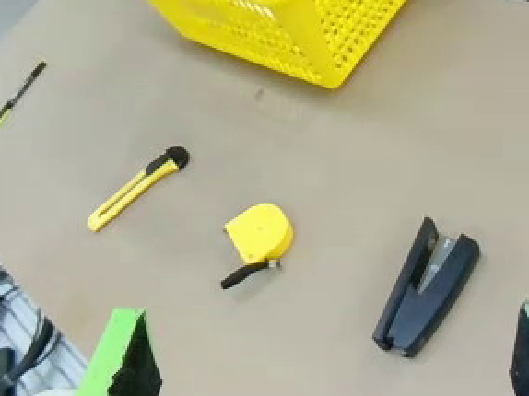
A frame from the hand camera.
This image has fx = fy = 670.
Question: If one sentence says the black stapler is not left of centre and another says the black stapler is not right of centre, which sentence is wrong, the first or the second?
1) the second
2) the first
Answer: 1

Question: In which direction, left or right, would the black stapler travel across the frame if it were taken away from the middle?
1) left
2) right
Answer: 2

